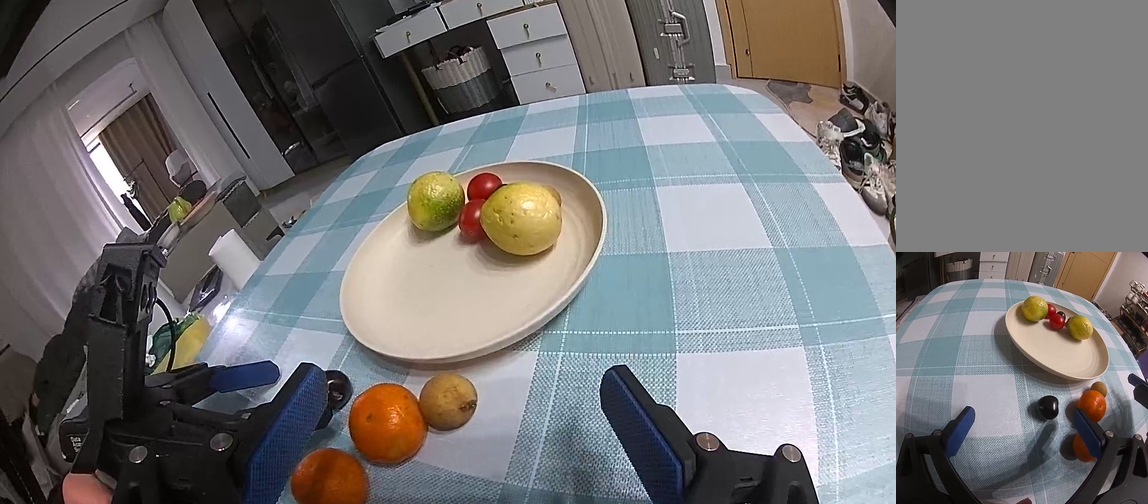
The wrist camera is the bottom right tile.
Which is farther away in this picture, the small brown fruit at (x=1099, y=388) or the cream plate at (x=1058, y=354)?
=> the cream plate
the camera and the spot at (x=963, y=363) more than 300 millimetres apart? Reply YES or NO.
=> NO
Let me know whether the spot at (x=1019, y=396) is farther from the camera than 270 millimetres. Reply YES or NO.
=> NO
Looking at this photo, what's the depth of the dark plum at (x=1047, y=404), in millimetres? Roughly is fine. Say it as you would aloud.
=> one hundred thirty-two millimetres
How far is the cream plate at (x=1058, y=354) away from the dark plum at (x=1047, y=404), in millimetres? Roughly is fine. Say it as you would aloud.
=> one hundred two millimetres
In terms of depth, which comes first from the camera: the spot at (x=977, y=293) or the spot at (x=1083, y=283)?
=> the spot at (x=977, y=293)
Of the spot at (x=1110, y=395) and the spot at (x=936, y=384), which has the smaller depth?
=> the spot at (x=936, y=384)
